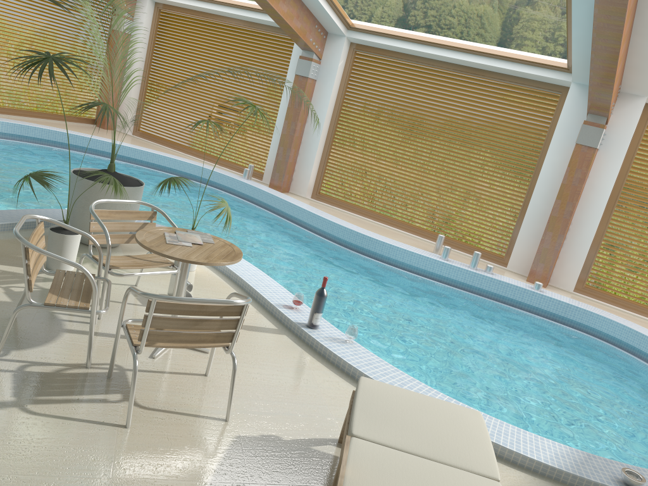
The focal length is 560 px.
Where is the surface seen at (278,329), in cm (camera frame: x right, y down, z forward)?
(-37, 70, 454)

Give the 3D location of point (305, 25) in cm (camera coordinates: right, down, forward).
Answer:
(-32, -373, 963)

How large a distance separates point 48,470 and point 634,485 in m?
3.24

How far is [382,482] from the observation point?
7.37ft

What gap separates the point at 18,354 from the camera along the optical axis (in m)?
3.25

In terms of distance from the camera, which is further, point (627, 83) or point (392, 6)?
point (392, 6)

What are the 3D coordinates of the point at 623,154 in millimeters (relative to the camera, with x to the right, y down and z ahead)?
(4395, -1304, 8231)

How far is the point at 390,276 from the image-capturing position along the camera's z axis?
7.95 metres

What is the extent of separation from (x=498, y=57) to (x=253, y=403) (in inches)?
293

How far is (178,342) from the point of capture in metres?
2.97

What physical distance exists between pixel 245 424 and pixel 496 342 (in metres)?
4.06

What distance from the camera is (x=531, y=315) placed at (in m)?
7.91

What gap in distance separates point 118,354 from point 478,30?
16073mm

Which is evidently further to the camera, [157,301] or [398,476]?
[157,301]

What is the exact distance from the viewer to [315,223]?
9.24 m

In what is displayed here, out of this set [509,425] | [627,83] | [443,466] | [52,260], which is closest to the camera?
[443,466]

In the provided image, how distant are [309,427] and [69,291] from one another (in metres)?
1.66

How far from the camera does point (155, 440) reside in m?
2.83

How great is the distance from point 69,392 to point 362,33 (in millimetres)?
8565

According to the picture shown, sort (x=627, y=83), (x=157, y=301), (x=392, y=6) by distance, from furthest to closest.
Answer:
(x=392, y=6)
(x=627, y=83)
(x=157, y=301)

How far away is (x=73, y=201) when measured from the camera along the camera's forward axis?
511 cm

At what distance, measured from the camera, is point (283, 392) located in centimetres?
361

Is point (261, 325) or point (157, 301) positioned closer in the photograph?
point (157, 301)
